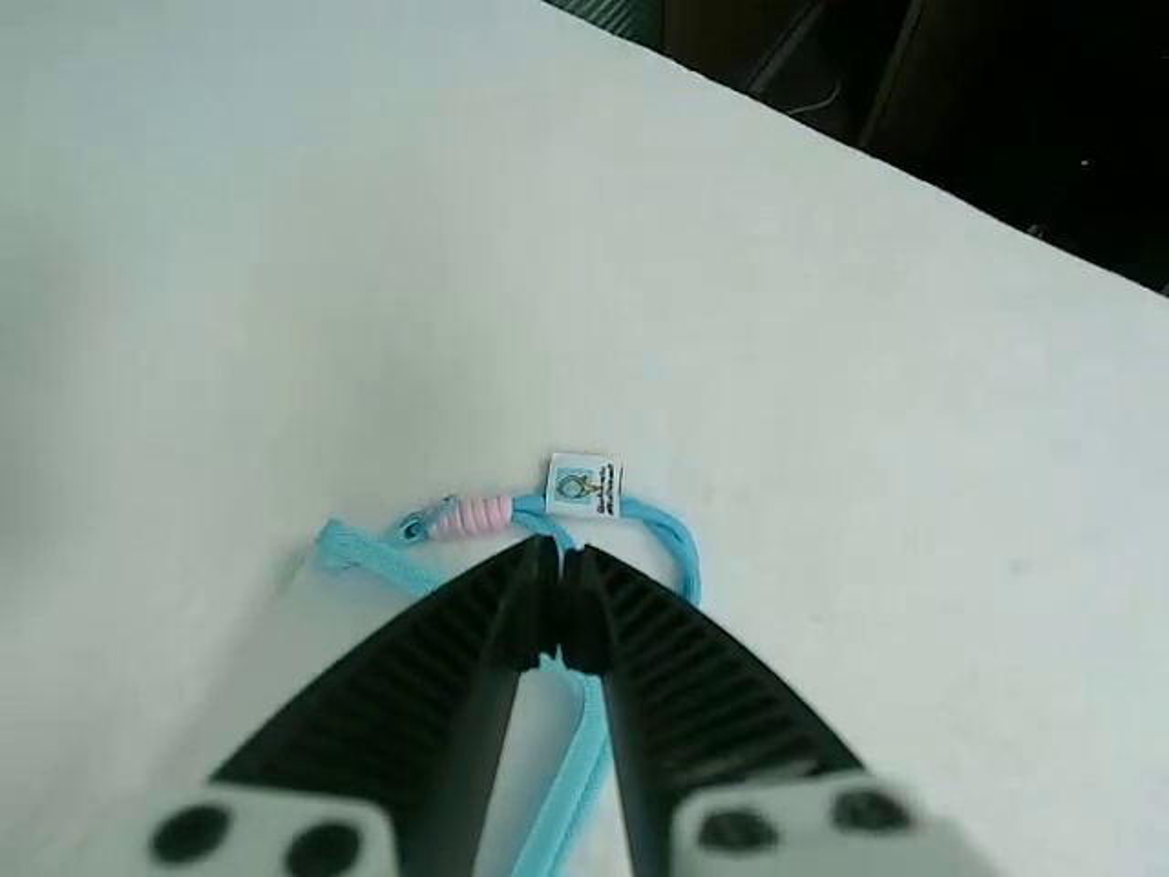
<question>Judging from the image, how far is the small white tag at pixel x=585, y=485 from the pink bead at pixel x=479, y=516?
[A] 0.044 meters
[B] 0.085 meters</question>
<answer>A</answer>
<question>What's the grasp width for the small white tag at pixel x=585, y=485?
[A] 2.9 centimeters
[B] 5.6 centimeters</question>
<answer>A</answer>
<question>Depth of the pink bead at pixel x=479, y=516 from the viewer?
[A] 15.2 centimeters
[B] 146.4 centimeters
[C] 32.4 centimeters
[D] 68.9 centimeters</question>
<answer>C</answer>
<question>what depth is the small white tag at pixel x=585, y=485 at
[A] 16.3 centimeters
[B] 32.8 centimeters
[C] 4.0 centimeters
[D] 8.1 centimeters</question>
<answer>B</answer>
